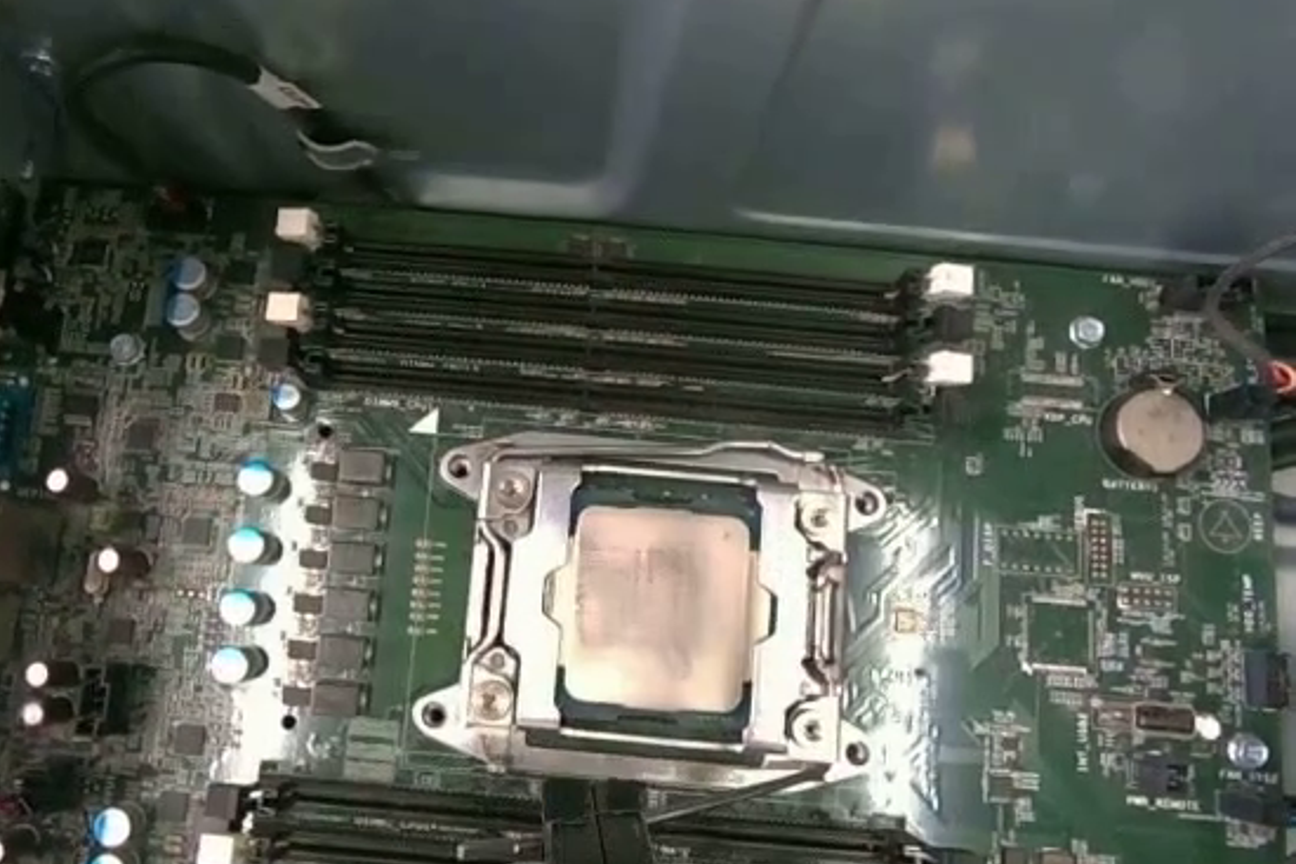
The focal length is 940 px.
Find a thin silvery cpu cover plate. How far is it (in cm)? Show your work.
Position in the image: (514, 625)
Opposite edges: (470, 597), (847, 622)
Apparent size = √((847 - 470)² + (622 - 597)²) = 378 px
Actual size ≈ 8.3 cm
Depth = focal length · actual size / apparent size = 940 · 8.3 / 378 = 20.6 cm
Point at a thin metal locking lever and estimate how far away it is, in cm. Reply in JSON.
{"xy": [769, 787], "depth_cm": 20.4}
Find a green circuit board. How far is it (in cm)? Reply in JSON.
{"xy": [1108, 667], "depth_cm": 21.0}
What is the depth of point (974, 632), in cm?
21.1
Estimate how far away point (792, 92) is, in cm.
17.1
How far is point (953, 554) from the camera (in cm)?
21.4
